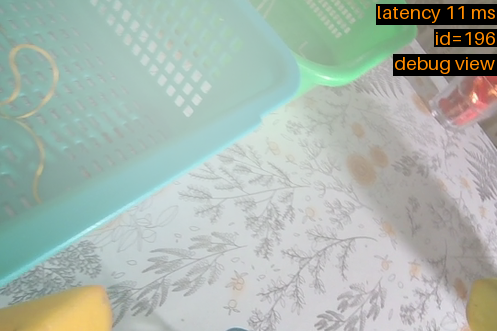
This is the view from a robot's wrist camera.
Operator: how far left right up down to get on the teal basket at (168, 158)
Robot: Jog 0.048 meters to the left and 0.011 meters up.
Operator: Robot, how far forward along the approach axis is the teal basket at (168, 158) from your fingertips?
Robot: Close to 0.066 meters.
